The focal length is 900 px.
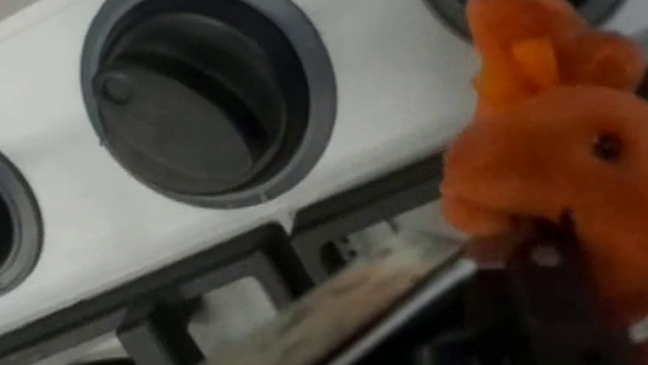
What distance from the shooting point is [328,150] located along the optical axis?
0.691ft

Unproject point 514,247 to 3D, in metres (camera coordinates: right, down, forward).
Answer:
(0.028, 0.010, 0.130)

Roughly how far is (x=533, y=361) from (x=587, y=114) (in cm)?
5.3

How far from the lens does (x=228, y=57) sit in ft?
0.66

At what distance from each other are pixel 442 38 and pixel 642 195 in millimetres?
76

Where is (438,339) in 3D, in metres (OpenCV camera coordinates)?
(0.015, 0.021, 0.119)

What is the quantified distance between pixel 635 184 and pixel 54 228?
0.516ft

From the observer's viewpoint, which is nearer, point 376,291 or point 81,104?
point 376,291

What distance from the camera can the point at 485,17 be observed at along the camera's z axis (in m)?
0.15

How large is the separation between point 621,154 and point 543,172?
1.3 centimetres

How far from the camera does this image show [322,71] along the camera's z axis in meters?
0.20

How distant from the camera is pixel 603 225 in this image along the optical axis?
0.428ft

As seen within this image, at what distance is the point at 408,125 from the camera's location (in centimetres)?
20.3

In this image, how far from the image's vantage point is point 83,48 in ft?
0.71

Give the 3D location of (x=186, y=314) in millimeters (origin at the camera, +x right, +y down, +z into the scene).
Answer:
(-33, 32, 233)

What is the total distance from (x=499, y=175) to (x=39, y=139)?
0.13 meters

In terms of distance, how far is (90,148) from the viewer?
0.23 m

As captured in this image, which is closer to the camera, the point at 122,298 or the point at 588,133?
the point at 588,133

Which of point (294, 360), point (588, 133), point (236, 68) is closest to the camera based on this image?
point (294, 360)

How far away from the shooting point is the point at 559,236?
133mm

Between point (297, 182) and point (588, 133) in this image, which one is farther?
point (297, 182)

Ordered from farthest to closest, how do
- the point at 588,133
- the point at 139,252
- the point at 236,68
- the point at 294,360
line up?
1. the point at 139,252
2. the point at 236,68
3. the point at 588,133
4. the point at 294,360
